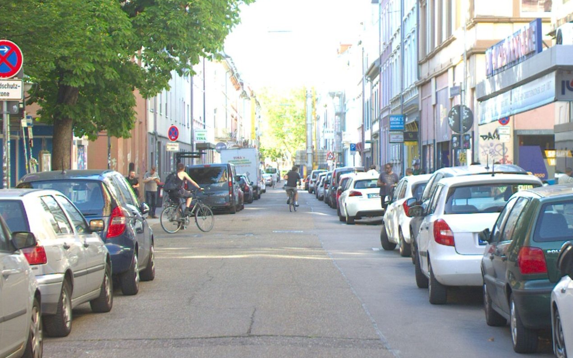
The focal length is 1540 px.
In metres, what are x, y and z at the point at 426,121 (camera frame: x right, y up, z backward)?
(6.17, 2.54, -67.87)

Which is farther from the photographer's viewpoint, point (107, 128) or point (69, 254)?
point (107, 128)

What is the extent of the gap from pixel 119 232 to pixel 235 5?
2479 centimetres

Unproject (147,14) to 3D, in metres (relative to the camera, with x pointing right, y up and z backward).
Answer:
(-3.60, 4.25, -40.20)

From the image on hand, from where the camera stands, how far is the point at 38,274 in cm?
1139

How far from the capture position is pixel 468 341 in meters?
14.0

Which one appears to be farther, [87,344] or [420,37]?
[420,37]

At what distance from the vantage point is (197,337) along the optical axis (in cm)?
1422

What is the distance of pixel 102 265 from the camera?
1571 centimetres

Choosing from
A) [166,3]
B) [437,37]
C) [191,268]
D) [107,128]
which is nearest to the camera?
[191,268]

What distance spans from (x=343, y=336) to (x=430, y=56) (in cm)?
5483

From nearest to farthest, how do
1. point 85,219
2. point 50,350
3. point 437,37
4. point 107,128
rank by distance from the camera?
point 50,350 < point 85,219 < point 107,128 < point 437,37

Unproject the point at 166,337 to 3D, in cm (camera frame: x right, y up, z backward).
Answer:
(-110, -145, -1418)

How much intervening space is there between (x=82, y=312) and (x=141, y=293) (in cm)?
461

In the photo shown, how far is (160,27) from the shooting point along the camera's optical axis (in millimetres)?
46115

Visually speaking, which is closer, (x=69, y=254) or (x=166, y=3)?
(x=69, y=254)

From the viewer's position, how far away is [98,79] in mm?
38901

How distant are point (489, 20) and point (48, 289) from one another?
1377 inches

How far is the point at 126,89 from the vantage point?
46199 mm

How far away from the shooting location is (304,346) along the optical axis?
1315 cm

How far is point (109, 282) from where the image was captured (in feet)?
53.8

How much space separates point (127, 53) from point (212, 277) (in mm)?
18067

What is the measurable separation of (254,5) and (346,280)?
2217 cm
